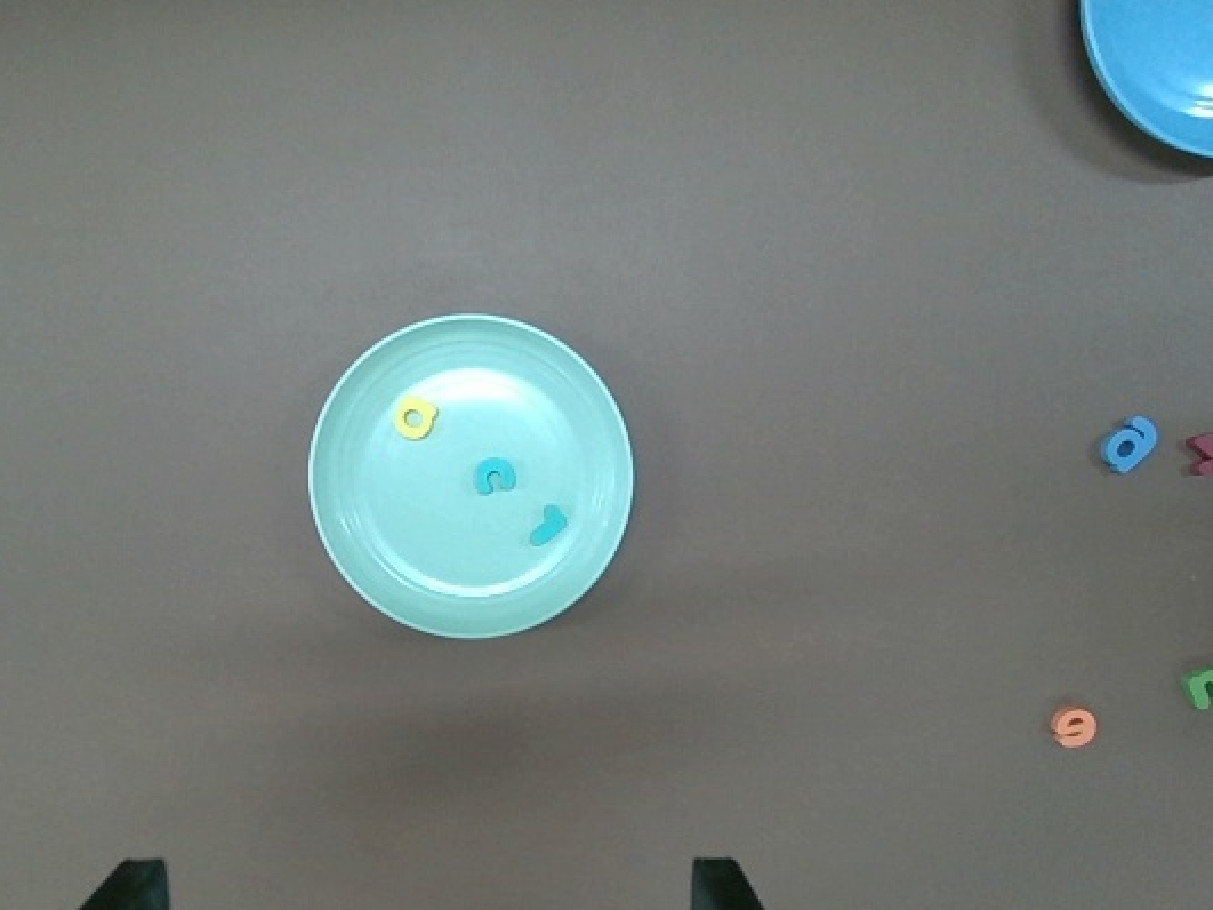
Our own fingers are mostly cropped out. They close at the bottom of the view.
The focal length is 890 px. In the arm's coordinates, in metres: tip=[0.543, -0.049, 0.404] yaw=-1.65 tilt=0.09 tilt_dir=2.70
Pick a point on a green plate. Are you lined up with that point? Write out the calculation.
Green plate: pixel (469, 453)
Going straight down, the gripper lands at: (493, 531)
Offset right in the picture ≈ -0.014 m
Offset up in the picture ≈ 0.049 m
Picture right, in the arm's axes = (cos(yaw), sin(yaw)) = (cos(-1.65), sin(-1.65)) = (-0.079, -0.997)
Picture up, in the arm's axes = (-sin(yaw), cos(yaw)) = (0.997, -0.079)
Move = offset right × picture right + offset up × picture up = -0.014 × (-0.079, -0.997) + 0.049 × (0.997, -0.079) = (0.050, 0.010) m
Goal = tip + move = (0.543, -0.049) + (0.050, 0.010) = (0.593, -0.039) m
Distance to move = √(0.050² + 0.010²) = 0.051 m
Lined up (within 0.02 m)? 0.051 ≥ 0.02, so no
